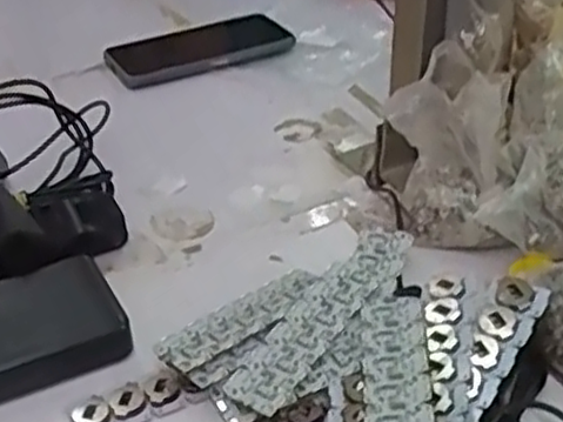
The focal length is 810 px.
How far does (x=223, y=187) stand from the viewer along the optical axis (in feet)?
1.857

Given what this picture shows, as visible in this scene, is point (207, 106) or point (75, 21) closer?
point (207, 106)

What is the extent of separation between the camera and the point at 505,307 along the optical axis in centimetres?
38.9

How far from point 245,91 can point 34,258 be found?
0.299m

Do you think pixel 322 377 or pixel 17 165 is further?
pixel 17 165

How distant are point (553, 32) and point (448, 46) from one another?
0.273 ft

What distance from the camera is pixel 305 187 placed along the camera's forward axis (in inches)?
22.37

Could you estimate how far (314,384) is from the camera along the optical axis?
37.8 cm

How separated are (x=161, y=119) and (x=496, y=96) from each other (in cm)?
28.9

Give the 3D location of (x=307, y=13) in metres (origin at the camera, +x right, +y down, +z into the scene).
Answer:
(0.025, -0.192, 0.815)

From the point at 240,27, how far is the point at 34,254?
39.8cm

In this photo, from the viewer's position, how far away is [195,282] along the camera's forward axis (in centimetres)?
47.5

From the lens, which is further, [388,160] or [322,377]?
[388,160]

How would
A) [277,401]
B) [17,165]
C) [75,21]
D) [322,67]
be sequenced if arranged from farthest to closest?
[75,21], [322,67], [17,165], [277,401]

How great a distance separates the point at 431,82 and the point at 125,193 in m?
0.212

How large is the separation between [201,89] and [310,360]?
366mm

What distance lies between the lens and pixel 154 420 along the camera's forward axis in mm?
374

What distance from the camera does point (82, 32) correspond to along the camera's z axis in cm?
106.0

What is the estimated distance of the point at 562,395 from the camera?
38.2cm

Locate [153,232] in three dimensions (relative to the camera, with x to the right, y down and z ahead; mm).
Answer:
(-84, 14, 526)

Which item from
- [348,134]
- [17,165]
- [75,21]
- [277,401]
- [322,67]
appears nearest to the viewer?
[277,401]

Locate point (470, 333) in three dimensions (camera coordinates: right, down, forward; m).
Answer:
(0.090, 0.059, 0.384)

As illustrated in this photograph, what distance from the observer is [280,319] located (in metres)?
0.408
